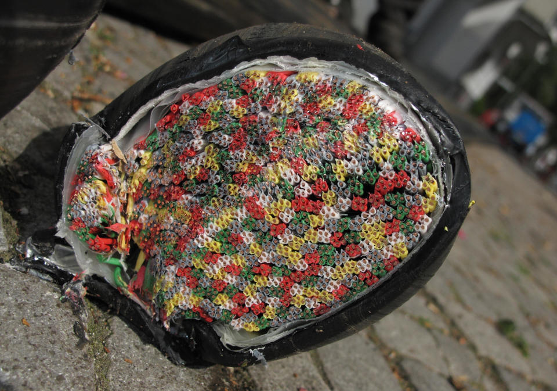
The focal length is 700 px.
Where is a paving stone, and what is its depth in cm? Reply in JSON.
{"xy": [488, 340], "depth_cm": 63.5}
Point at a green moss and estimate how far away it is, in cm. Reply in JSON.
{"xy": [513, 335], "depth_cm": 67.0}
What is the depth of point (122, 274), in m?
0.428
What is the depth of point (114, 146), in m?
0.410
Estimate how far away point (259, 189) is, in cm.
39.9
